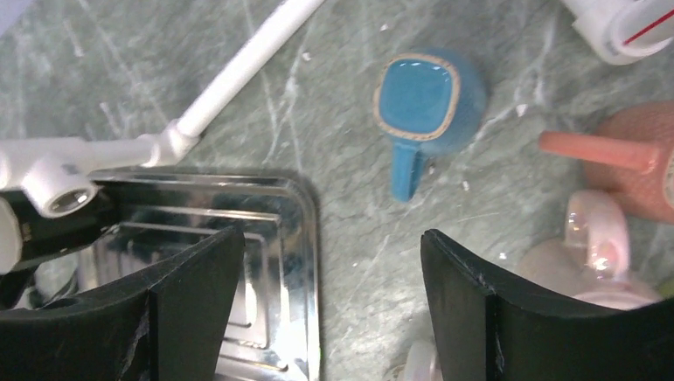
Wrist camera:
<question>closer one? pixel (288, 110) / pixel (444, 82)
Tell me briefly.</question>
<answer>Pixel (444, 82) is in front.</answer>
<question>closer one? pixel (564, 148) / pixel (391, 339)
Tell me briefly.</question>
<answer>Pixel (564, 148) is in front.</answer>
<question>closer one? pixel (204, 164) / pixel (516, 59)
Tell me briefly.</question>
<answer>Pixel (516, 59) is in front.</answer>
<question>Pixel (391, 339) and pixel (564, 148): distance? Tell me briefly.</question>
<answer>Roughly 23.6 cm in a straight line.</answer>
